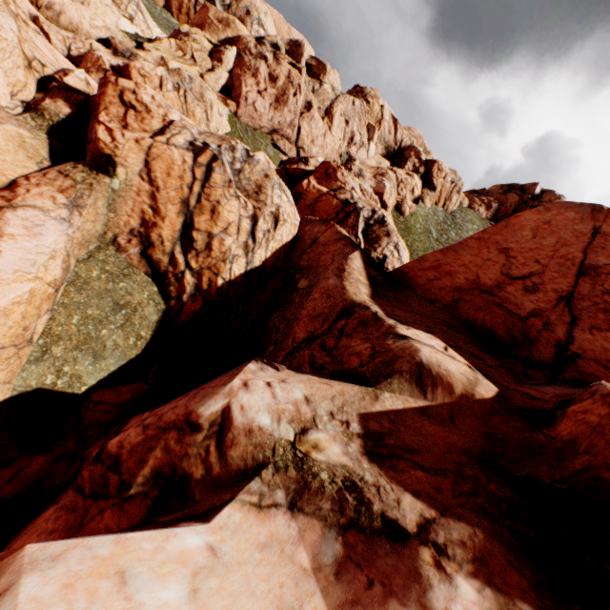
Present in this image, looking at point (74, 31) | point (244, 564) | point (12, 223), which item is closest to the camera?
point (244, 564)

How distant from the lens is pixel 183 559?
14.2ft

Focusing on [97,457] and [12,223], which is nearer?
[97,457]

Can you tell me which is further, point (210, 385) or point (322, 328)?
point (322, 328)

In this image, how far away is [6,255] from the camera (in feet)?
31.4

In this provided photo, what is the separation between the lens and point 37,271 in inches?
399

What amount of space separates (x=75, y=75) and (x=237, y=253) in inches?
479

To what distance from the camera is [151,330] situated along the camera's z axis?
13.7 meters

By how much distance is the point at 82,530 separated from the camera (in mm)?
6113

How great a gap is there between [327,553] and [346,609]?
878 mm

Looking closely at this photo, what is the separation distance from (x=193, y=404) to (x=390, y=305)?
33.0 feet

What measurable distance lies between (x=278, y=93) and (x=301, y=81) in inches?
110

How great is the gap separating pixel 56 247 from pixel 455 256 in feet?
68.8

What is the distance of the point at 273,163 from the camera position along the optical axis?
2642 centimetres

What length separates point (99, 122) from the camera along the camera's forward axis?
13.9 meters

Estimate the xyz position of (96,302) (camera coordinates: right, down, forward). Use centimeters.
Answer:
(-840, -10, 1230)

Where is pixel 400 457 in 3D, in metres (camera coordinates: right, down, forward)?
(2.39, 3.80, 7.62)

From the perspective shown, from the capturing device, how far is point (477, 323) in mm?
17500

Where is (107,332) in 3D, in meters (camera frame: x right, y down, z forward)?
(-7.91, 1.09, 12.20)

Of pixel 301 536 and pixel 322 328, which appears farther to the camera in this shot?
pixel 322 328

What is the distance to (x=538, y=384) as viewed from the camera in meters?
11.7

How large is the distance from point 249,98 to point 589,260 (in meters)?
26.2

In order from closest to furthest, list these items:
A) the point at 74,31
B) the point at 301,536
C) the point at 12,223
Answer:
the point at 301,536
the point at 12,223
the point at 74,31
